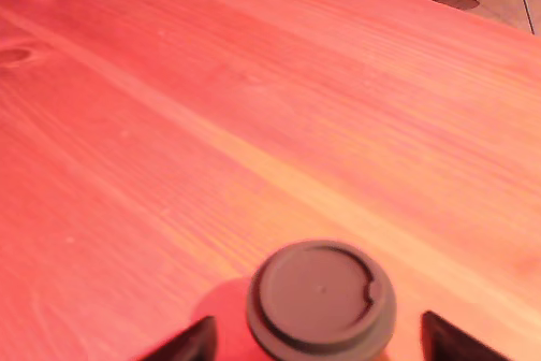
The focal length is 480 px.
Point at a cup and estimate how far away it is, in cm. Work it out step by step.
Position in the image: (321, 303)
Edge pixels: (272, 357), (370, 258)
Span in pixels = √((370 - 272)² + (357 - 258)²) = 139 px
Real span ≈ 3.3 cm
Depth = focal length · real span / span in pixels = 480 · 3.3 / 139 = 11.4 cm
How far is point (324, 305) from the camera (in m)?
0.11
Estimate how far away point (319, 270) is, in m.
0.12
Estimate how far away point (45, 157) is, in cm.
20.3
